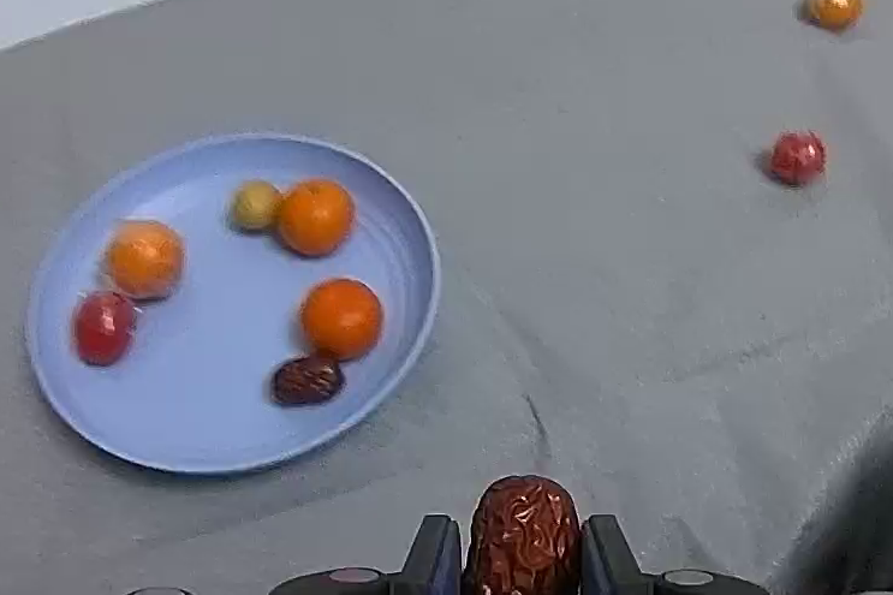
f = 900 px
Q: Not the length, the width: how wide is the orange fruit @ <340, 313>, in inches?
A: About 1.5 in.
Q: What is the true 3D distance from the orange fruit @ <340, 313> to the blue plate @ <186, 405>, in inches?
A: About 3.3 in.
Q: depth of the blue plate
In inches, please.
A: About 15.2 in.
